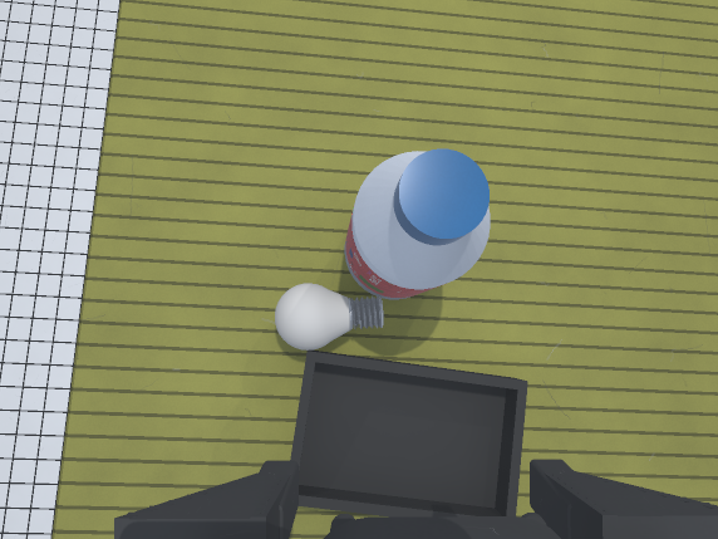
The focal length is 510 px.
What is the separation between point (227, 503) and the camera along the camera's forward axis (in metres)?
0.108

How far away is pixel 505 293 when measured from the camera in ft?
0.939

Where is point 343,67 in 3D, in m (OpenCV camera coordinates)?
(-0.009, -0.117, 0.295)

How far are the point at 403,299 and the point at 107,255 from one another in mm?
160

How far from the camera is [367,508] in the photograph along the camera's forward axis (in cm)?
24.9

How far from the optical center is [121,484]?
10.29 inches

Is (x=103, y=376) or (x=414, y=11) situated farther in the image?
(x=414, y=11)

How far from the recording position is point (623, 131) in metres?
0.303

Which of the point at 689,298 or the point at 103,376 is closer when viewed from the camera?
the point at 103,376

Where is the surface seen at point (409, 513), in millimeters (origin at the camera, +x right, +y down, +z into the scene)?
(25, 118, 251)

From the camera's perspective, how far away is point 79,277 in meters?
0.869

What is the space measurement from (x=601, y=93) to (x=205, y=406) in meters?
0.289

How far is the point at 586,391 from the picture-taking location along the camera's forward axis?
0.929 feet

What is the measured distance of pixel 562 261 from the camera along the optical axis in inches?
11.45

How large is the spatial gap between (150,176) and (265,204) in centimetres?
6.4

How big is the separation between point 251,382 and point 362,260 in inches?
4.07

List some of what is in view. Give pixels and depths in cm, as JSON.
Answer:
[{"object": "bottle", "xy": [418, 223], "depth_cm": 16.3}, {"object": "tray", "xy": [407, 439], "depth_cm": 27.1}, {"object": "bulb", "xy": [323, 315], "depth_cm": 24.6}]
